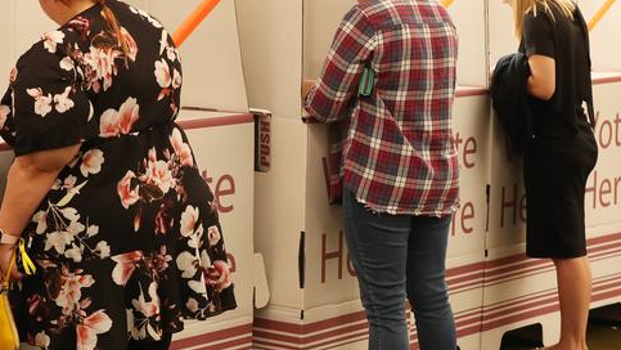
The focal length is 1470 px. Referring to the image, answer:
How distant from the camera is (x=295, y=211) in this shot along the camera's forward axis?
3.95 meters

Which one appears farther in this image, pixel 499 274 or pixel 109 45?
pixel 499 274

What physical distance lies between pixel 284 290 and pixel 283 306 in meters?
0.05

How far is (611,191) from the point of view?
5.13m

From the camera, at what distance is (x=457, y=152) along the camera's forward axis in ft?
13.2

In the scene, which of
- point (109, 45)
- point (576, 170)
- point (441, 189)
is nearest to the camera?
point (109, 45)

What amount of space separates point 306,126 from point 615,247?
1.74 m

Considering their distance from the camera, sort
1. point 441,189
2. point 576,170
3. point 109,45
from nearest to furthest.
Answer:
point 109,45, point 441,189, point 576,170

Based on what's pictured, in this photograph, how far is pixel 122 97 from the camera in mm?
2947

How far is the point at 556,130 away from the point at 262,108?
39.2 inches

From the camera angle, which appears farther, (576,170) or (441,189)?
(576,170)

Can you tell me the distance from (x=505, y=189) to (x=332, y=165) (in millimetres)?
931

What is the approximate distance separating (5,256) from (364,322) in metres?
1.47

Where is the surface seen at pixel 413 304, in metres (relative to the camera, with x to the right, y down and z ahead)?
(0.27, 0.34, 3.89)

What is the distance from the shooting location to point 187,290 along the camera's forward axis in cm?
309

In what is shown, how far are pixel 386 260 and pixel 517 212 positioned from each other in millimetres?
1174

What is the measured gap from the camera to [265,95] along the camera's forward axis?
13.0 ft

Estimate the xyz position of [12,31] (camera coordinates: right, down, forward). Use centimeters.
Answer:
(-75, -36, 368)

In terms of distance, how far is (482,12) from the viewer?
4.63 m

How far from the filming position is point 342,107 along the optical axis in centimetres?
373

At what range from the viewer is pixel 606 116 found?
5050 millimetres

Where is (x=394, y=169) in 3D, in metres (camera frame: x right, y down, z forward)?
(0.21, -0.01, 3.66)

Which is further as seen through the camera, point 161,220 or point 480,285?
point 480,285
